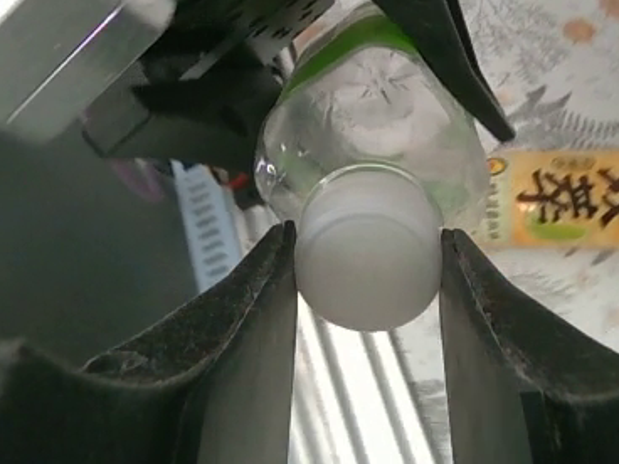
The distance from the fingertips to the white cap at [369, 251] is 1.3 cm.
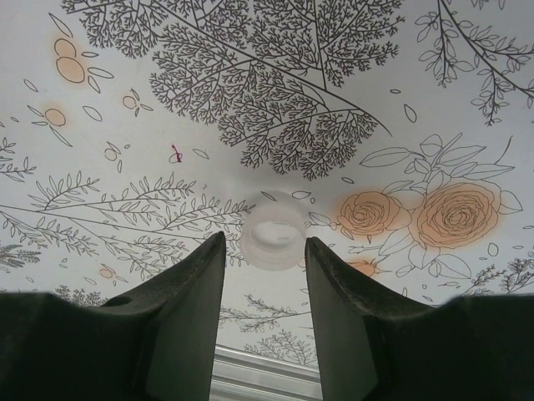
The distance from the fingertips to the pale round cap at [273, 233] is 2.0 cm.
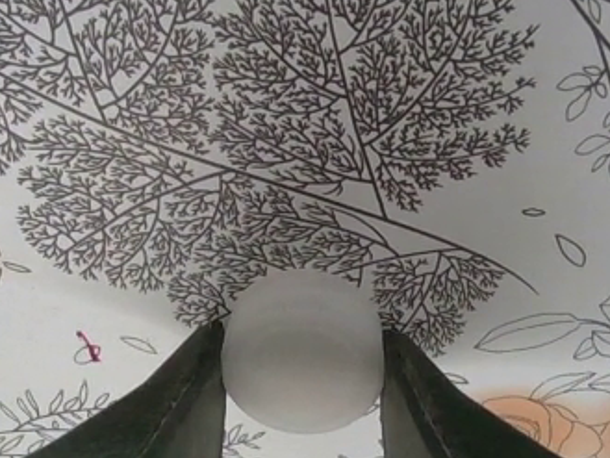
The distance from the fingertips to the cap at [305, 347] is 1.7 cm.
